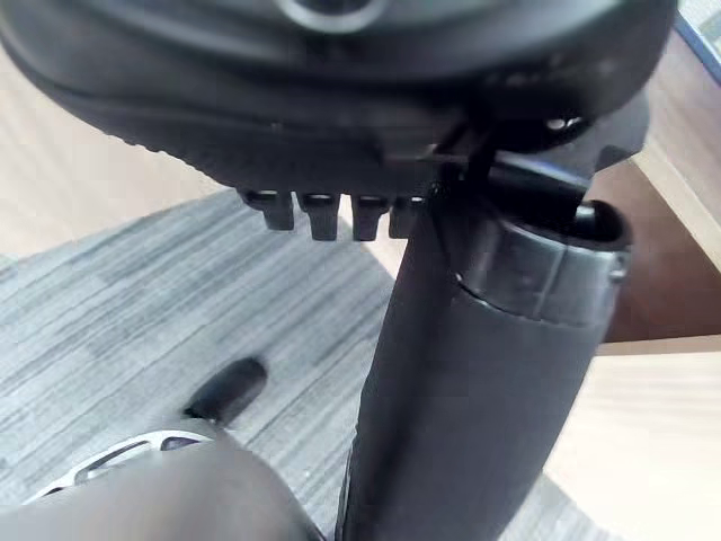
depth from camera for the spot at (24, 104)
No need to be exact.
28 centimeters.
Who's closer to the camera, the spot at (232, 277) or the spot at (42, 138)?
The spot at (42, 138).
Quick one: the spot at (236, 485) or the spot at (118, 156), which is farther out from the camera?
The spot at (118, 156).
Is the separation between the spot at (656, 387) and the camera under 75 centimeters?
Yep.
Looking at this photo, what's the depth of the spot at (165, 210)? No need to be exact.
58 centimeters.
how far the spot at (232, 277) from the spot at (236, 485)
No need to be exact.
46 centimeters.
